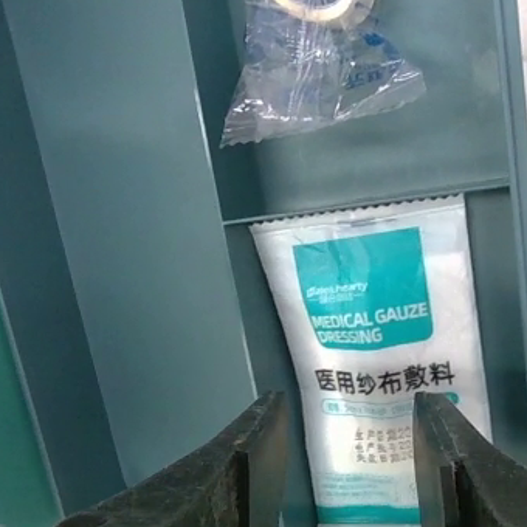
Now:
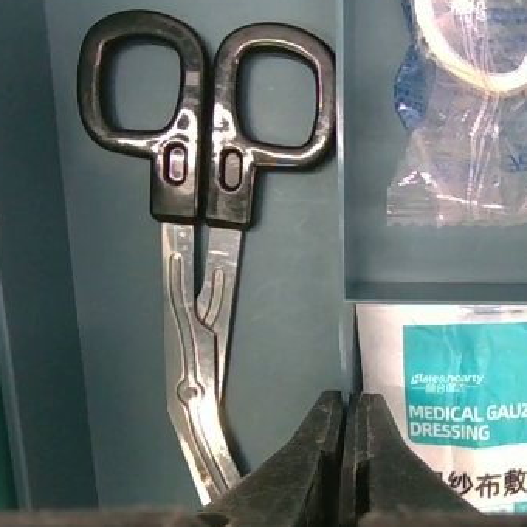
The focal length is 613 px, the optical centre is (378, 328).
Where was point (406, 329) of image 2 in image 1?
[295, 248]
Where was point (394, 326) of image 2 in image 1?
[285, 246]
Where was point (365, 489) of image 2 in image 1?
on the gripper
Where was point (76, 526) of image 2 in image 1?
on the gripper
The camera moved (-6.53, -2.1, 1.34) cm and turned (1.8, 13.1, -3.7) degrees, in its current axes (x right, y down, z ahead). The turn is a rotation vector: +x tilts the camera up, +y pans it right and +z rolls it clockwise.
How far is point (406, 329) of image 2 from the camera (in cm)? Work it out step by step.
Same point in image 1: (295, 248)
Lens distortion: small
With the camera's turn undone = (295, 248) rotated by (-1.8, -13.1, 3.7) degrees = (151, 253)
Parallax in x = 151 − 406 = -255 px
Pixels from centre = 151 − 378 = -227 px
Depth = (focal length × move right − pixels from centre × move ahead) / parallax = (613 × (-6.53) − (-227) × 1.34) / (-255) = (-4002.89 − (-304.18)) / (-255) = -3698.71 / (-255) = 14.5 cm
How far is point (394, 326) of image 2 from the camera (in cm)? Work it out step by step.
Same point in image 1: (285, 246)
Lens distortion: small
With the camera's turn undone = (285, 246) rotated by (-1.8, -13.1, 3.7) degrees = (140, 250)
Parallax in x = 140 − 394 = -254 px
Pixels from centre = 140 − 378 = -238 px
Depth = (focal length × move right − pixels from centre × move ahead) / parallax = (613 × (-6.53) − (-238) × 1.34) / (-254) = (-4002.89 − (-318.92)) / (-254) = -3683.97 / (-254) = 14.5 cm
